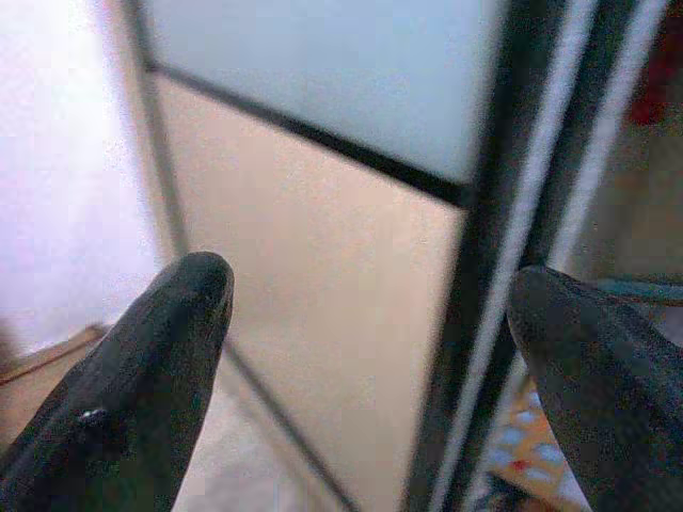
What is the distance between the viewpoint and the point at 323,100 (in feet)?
1.271

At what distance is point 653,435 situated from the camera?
5.8 cm

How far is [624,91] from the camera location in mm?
230

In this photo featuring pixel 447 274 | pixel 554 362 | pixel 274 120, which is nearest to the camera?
pixel 554 362

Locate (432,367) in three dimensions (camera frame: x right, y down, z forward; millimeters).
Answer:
(76, 99, 382)

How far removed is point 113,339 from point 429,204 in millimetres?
278

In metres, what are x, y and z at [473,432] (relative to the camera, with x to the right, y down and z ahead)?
(0.117, 0.164, 0.399)

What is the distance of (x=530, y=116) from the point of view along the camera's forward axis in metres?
0.241

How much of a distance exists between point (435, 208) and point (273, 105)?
0.228 meters

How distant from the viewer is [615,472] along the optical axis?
0.066m

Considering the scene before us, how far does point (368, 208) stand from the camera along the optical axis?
1.241 feet

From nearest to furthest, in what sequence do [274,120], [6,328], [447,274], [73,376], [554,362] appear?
[73,376] → [554,362] → [447,274] → [274,120] → [6,328]

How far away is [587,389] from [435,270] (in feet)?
0.872

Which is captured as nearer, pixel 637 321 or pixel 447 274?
pixel 637 321

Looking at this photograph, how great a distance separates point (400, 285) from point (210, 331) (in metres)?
0.304

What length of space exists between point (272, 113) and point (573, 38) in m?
0.309

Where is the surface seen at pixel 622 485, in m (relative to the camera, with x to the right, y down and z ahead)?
(0.041, 0.035, 0.065)

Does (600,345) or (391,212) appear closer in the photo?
(600,345)

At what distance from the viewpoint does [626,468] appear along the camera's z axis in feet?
0.208

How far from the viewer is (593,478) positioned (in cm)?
7.1

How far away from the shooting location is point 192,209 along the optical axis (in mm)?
780

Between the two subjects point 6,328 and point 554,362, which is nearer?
point 554,362

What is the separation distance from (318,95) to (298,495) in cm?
72.6
